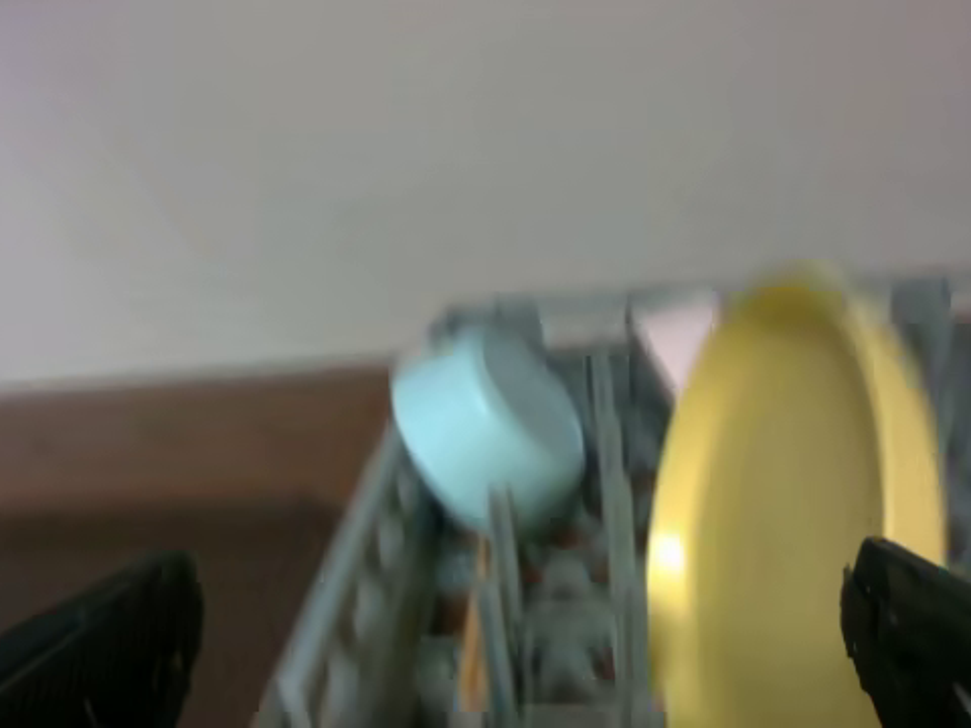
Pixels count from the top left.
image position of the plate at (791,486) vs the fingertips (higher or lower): higher
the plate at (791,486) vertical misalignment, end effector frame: 2.6 in down
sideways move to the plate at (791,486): 3.9 in right
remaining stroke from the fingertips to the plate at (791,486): 4.8 in
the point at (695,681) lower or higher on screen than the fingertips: lower
